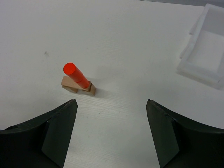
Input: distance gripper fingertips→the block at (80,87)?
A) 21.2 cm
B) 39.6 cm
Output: A
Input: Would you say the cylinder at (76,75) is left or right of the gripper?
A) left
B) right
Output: A
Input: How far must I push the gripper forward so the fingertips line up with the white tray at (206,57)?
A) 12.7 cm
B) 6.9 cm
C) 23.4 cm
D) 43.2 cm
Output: C
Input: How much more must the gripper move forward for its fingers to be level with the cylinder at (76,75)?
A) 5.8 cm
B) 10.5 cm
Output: B
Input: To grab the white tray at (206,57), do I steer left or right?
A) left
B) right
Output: B
